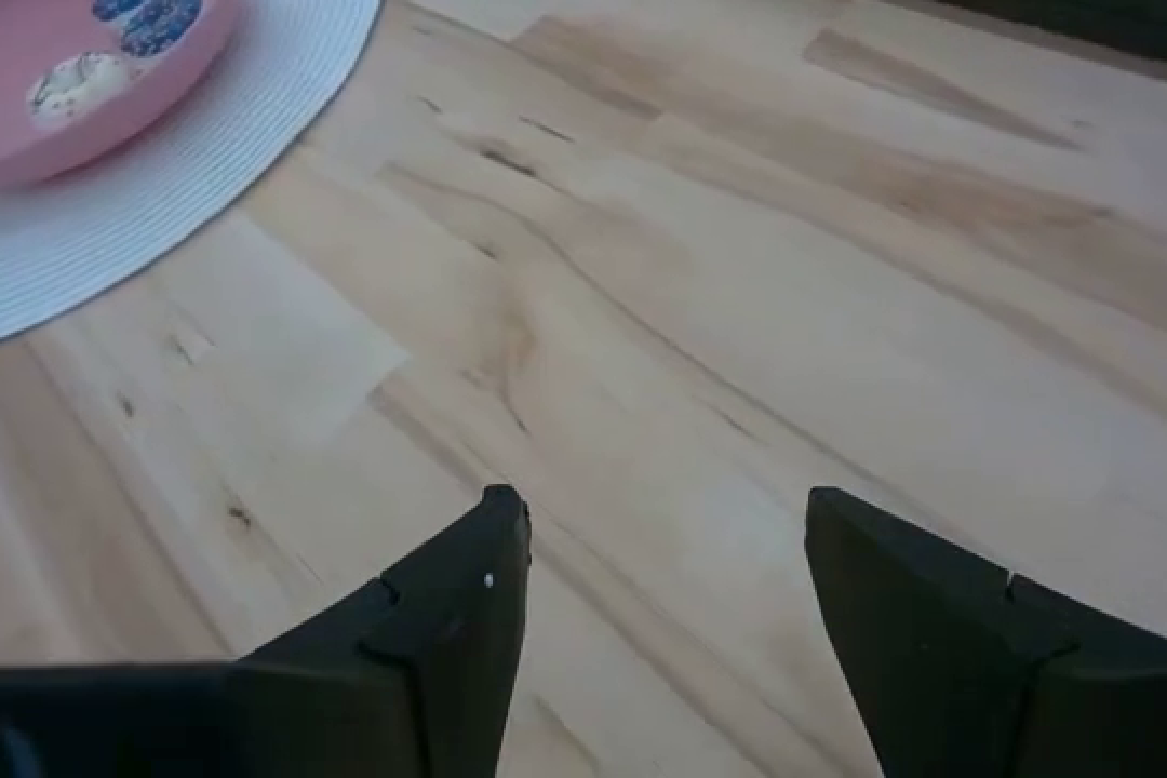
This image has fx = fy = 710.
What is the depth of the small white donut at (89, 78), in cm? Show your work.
Real size: about 4.6 cm
Edges: (31, 113), (121, 61)
Size in pixels = sqrt((121 - 31)^2 + (113 - 61)^2) = 104 px
Depth = focal length * real size / size in pixels = 710 * 4.6 / 104 = 31.4 cm
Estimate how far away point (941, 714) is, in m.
0.07
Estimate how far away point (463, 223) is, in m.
0.26
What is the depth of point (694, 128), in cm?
25.5
